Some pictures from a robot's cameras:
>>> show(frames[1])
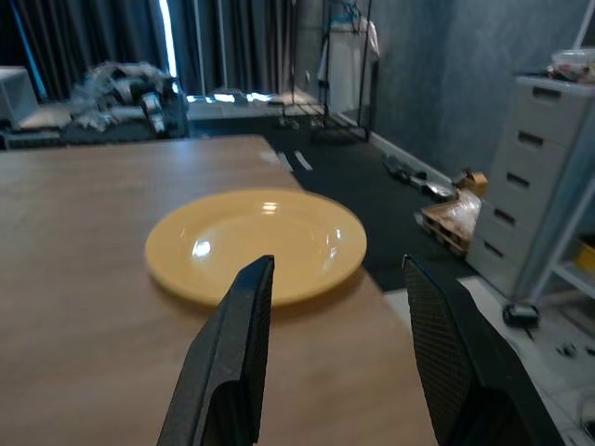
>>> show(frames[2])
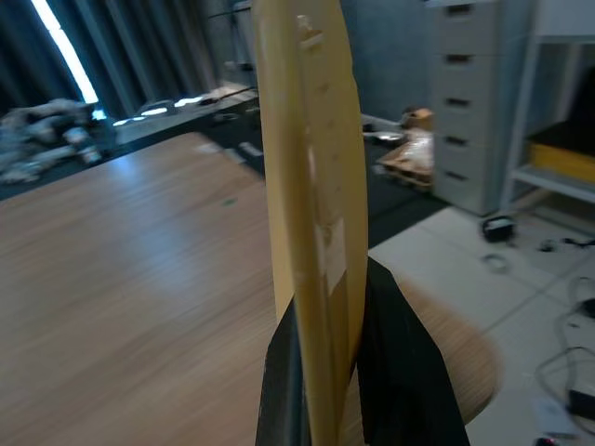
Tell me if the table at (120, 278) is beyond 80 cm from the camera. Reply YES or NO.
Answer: NO
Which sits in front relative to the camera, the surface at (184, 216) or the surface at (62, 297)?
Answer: the surface at (62, 297)
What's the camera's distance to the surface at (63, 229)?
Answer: roughly 46.4 cm
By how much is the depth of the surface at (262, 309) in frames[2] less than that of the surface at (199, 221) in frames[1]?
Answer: 15.1 cm
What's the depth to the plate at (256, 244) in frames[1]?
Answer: roughly 38.6 cm
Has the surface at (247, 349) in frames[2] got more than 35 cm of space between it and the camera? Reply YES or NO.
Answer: NO
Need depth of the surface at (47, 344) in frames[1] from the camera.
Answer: roughly 27.8 cm
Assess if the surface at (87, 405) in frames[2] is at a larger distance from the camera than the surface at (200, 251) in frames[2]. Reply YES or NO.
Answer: NO
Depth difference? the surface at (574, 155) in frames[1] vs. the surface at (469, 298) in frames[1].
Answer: roughly 105.7 cm
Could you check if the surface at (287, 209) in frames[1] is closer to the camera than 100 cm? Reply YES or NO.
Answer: YES
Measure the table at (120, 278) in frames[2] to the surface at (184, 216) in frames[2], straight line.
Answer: roughly 10.1 cm
